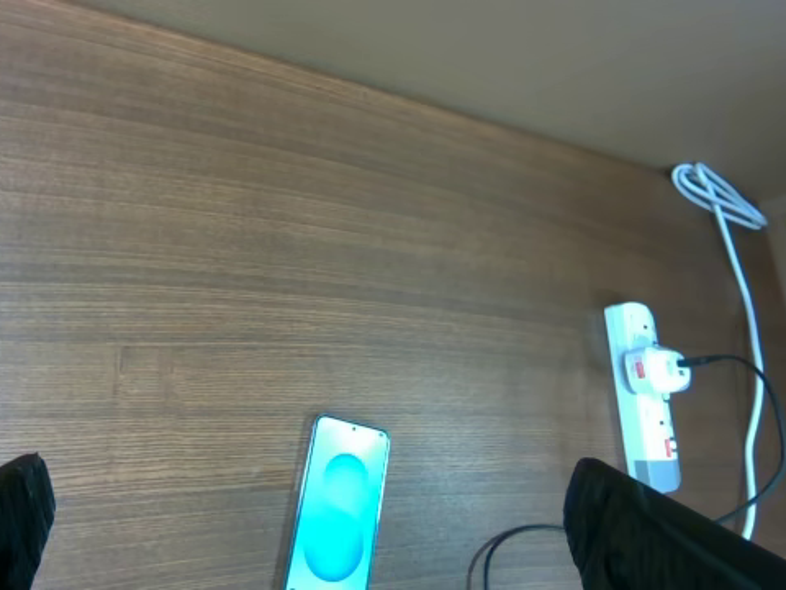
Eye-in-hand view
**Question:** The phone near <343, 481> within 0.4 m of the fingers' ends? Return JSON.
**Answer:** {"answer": true}

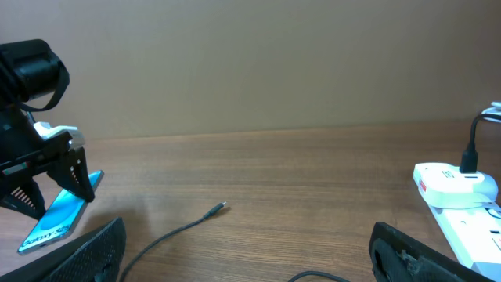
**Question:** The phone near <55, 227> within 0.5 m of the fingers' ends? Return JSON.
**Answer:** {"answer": true}

